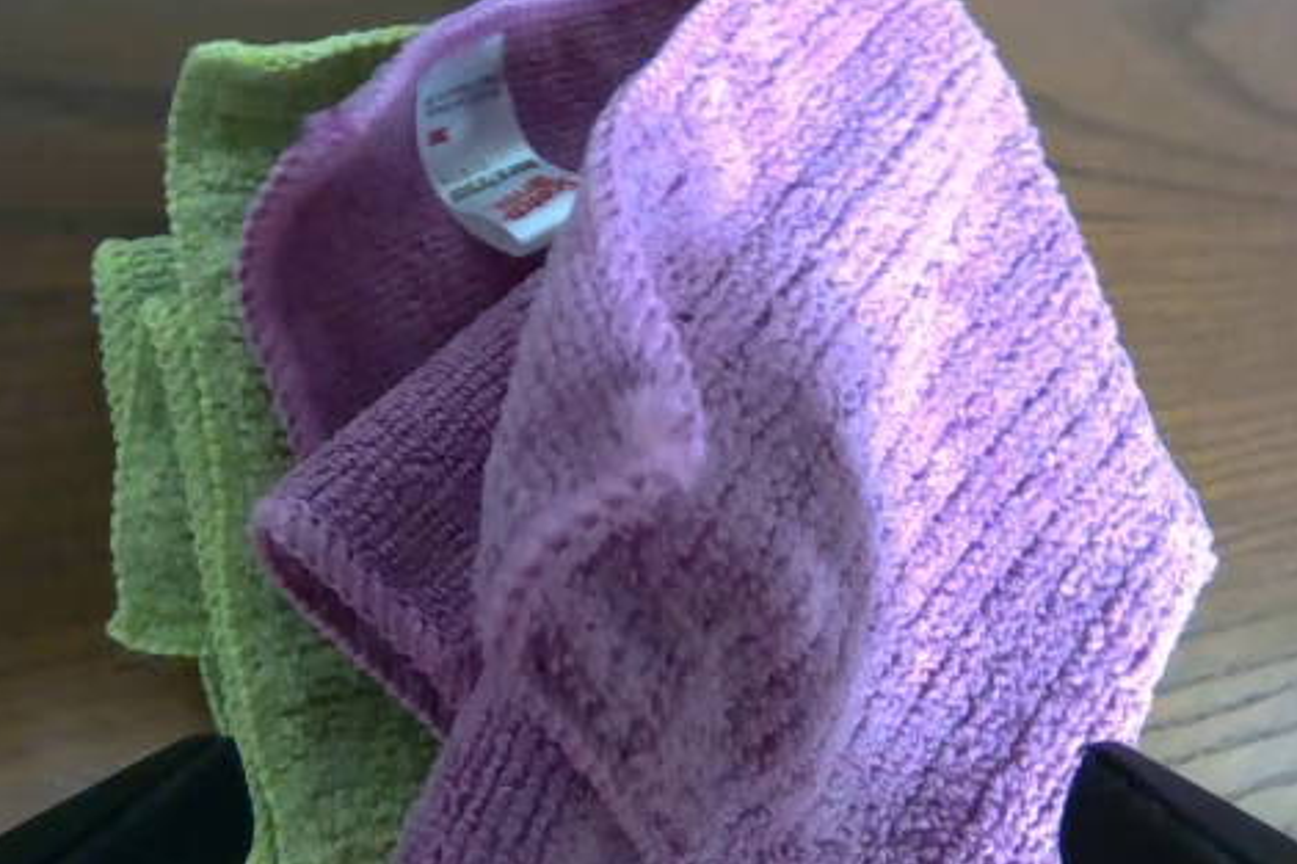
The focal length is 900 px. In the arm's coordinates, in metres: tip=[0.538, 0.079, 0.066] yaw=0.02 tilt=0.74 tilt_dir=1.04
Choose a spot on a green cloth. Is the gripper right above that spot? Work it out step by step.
Green cloth: pixel (338, 752)
Going straight down, the gripper lands at: (637, 785)
Error right in the picture ≈ -0.026 m
Error up in the picture ≈ 0.000 m
Picture right, in the arm's axes = (cos(yaw), sin(yaw)) = (cos(0.02), sin(0.02)) = (1.000, 0.020)
Picture up, in the arm's axes = (-sin(yaw), cos(yaw)) = (-0.020, 1.000)
Move = error right × picture right + error up × picture up = -0.026 × (1.000, 0.020) + 0.000 × (-0.020, 1.000) = (-0.026, -0.001) m
Target = tip + move = (0.538, 0.079) + (-0.026, -0.001) = (0.512, 0.078) m
Distance to move = √((-0.026)² + (-0.001)²) = 0.026 m
Lined up (within 0.02 m)? 0.026 ≥ 0.02, so no
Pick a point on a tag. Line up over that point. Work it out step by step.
Tag: pixel (503, 189)
Going straight down, the gripper lands at: (637, 785)
Error right in the picture ≈ -0.006 m
Error up in the picture ≈ 0.083 m
Picture right, in the arm's axes = (cos(yaw), sin(yaw)) = (cos(0.02), sin(0.02)) = (1.000, 0.020)
Picture up, in the arm's axes = (-sin(yaw), cos(yaw)) = (-0.020, 1.000)
Move = error right × picture right + error up × picture up = -0.006 × (1.000, 0.020) + 0.083 × (-0.020, 1.000) = (-0.008, 0.083) m
Target = tip + move = (0.538, 0.079) + (-0.008, 0.083) = (0.530, 0.162) m
Distance to move = √((-0.008)² + 0.083²) = 0.083 m
Lined up before moving (within 0.02 m)? 0.083 ≥ 0.02, so no
